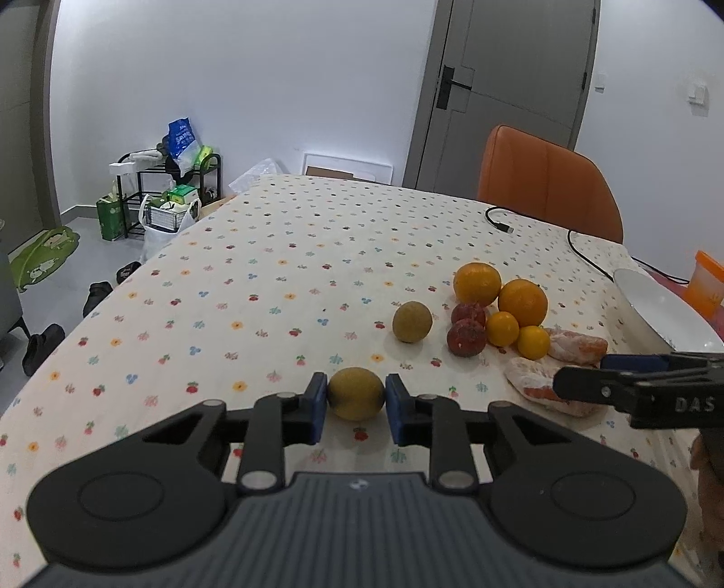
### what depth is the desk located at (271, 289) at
approx. 0.24 meters

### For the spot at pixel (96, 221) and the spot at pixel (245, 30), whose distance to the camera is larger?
the spot at pixel (96, 221)

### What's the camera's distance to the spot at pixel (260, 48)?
approx. 1.31 meters

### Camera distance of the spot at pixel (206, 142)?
approx. 1.61 meters

